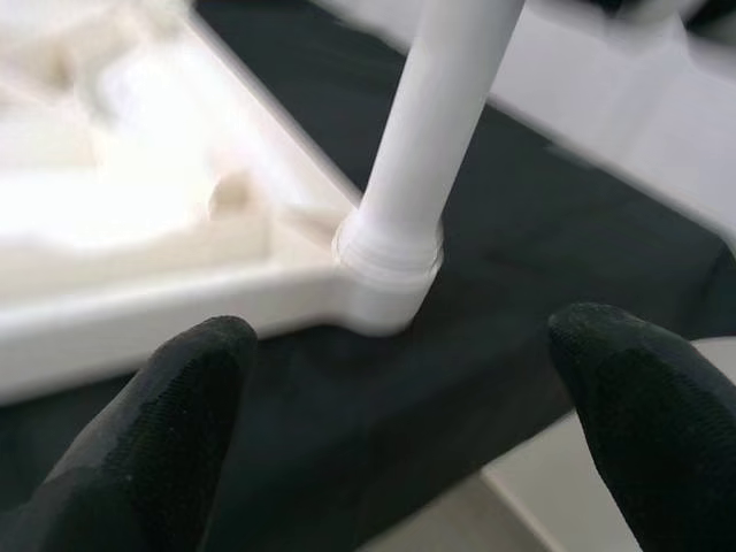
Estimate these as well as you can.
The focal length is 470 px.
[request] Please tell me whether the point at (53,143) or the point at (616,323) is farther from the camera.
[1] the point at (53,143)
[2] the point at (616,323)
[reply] 1
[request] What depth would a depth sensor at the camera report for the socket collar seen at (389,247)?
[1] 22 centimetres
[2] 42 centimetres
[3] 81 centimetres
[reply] 1
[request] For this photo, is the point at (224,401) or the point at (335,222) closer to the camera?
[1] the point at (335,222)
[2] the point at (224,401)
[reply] 2
